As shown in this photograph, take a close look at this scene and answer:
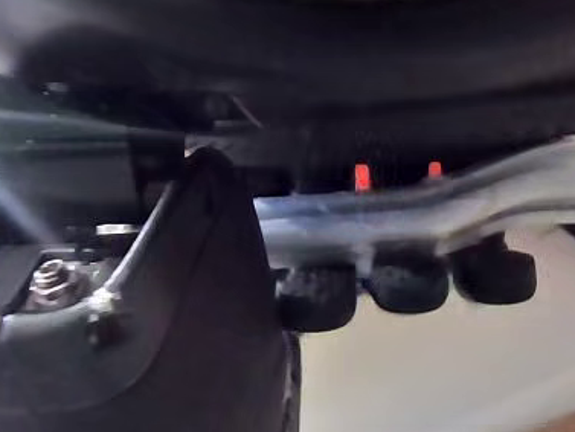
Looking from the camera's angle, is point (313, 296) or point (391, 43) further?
point (313, 296)

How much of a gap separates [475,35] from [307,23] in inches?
0.77

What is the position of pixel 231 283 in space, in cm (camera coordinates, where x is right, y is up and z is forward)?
(-0.9, -1.1, 7.8)

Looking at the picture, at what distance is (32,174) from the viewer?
0.070 metres

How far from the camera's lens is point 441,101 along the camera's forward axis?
0.193 ft

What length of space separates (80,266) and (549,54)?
0.067m

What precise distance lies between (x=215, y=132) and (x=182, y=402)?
1.62 inches

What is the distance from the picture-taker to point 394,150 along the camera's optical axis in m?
0.079

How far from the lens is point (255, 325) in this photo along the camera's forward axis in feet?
0.279

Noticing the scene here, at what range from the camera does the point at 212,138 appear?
7.8cm

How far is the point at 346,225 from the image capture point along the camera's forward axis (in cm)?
10.2

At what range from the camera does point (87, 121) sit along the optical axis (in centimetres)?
6.6

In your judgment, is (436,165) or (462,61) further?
(436,165)

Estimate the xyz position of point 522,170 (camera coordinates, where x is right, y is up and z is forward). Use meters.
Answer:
(0.047, 0.009, 0.090)

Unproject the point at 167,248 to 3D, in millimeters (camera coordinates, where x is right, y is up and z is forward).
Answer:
(-16, -4, 64)

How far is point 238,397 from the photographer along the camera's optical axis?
8.0cm

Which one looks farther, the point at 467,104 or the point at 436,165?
the point at 436,165

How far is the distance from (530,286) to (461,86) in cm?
8.1

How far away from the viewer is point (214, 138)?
79mm

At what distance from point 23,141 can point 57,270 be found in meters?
0.020
